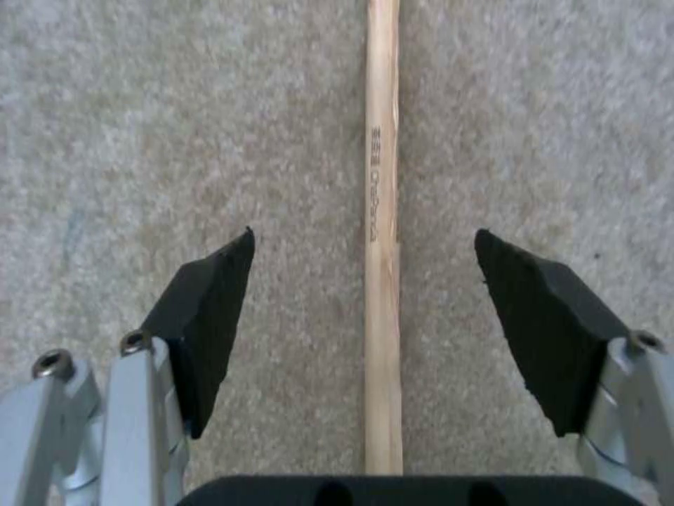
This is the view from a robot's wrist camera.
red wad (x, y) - Can't see any red wad
